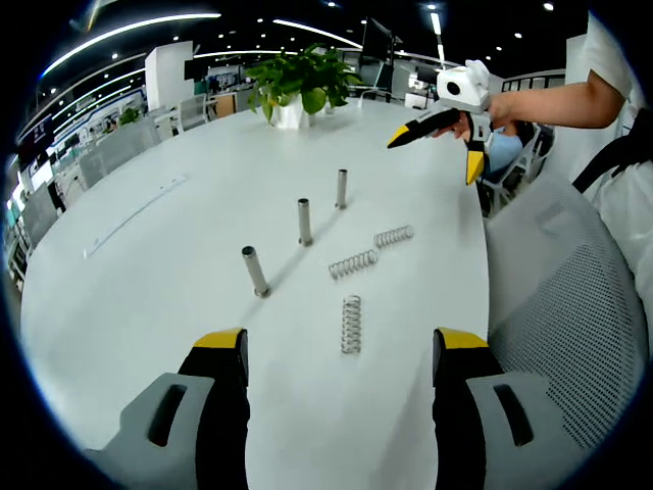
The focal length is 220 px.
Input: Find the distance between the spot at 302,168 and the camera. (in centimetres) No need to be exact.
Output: 40 centimetres
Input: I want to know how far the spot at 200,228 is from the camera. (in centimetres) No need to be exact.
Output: 26 centimetres
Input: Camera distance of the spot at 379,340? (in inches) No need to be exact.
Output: 7 inches
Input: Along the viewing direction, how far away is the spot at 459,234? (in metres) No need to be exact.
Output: 0.28 metres
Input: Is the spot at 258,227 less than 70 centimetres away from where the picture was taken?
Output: yes
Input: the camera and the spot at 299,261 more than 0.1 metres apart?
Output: yes
